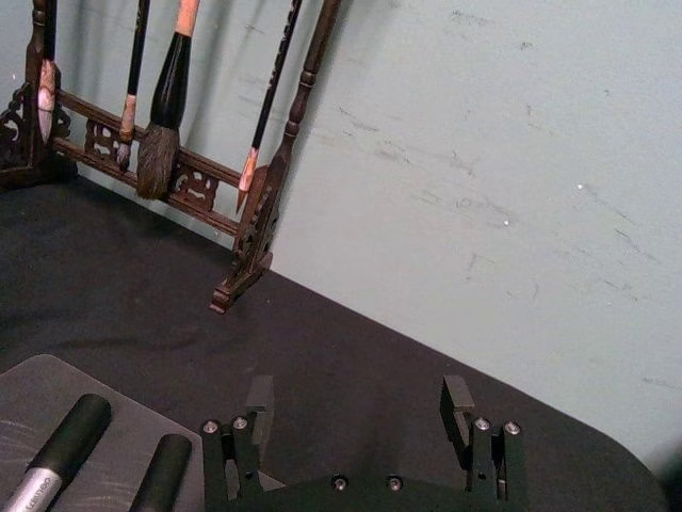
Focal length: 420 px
distance camera the point at (302, 449)
Answer in cm.
Answer: approximately 27.4 centimeters
Could you tell me how far apart the point at (396, 47) and the point at (335, 218) really are, in cm?
Answer: approximately 16.0 centimeters
the camera and the point at (661, 89) less than 20 centimeters apart? Reply YES or NO.
Answer: NO
Determine whether the point at (335, 218) is positioned at a distance of less than 20 centimeters from the camera. Reply YES or NO.
Answer: NO
Please tell me the depth of the point at (418, 145) as seen from the camera. Answer in cm.
Answer: approximately 36.7 centimeters
Looking at this photo, would you say the point at (396, 47) is nearer to the camera than the point at (362, 276)? Reply YES or NO.
Answer: YES
Along the viewing direction, how far away is the point at (143, 126), in cm?
Answer: approximately 44.2 centimeters
How long would a straight line from the point at (362, 276) to the point at (661, 89) be, in cm?
Answer: approximately 28.1 centimeters
